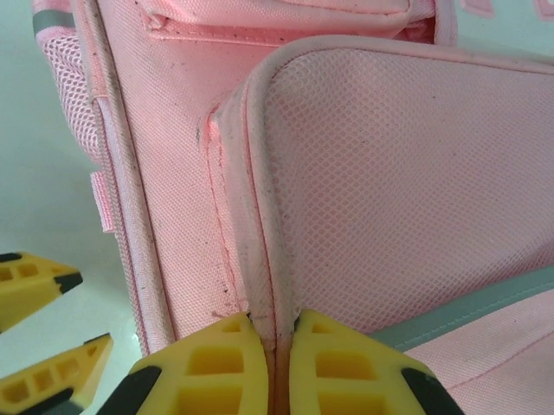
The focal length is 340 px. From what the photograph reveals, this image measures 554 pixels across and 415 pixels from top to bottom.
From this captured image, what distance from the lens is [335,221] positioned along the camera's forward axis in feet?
0.317

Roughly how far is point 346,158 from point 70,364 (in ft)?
0.633

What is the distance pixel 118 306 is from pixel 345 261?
0.260 meters

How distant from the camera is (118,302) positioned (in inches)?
11.55

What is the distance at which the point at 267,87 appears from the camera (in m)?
0.084

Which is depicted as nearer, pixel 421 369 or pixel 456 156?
pixel 421 369

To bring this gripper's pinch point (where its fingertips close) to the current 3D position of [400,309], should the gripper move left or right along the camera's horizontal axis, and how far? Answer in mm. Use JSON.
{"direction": "right", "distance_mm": 37}

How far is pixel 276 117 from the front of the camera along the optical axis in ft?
0.283

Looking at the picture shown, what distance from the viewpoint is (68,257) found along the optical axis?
0.299m

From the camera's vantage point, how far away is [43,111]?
0.303 metres

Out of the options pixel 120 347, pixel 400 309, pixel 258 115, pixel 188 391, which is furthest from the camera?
pixel 120 347

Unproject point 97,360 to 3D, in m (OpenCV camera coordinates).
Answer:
(-0.104, 0.090, 0.198)

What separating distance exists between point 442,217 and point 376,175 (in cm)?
3.1

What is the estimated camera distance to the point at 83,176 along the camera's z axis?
29.8 cm

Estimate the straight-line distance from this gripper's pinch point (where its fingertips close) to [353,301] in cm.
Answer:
2.3

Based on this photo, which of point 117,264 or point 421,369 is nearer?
point 421,369

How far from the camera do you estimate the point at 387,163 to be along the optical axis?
0.335ft

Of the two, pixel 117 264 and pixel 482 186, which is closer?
pixel 482 186

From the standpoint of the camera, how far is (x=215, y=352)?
0.071 metres

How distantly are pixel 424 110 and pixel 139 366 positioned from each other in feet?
0.348

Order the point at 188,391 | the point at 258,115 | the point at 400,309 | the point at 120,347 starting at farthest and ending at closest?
1. the point at 120,347
2. the point at 400,309
3. the point at 258,115
4. the point at 188,391

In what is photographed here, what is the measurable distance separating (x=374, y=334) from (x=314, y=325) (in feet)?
0.096

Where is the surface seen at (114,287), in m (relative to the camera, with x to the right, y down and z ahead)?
(-0.140, 0.070, 0.294)

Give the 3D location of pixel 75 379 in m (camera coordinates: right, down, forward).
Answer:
(-0.110, 0.095, 0.186)

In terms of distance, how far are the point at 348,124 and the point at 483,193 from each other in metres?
0.061

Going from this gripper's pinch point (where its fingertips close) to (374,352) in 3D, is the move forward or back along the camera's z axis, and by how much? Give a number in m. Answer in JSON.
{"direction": "back", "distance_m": 0.025}

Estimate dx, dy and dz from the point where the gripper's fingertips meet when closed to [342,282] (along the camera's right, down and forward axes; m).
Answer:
(0.018, -0.012, 0.003)
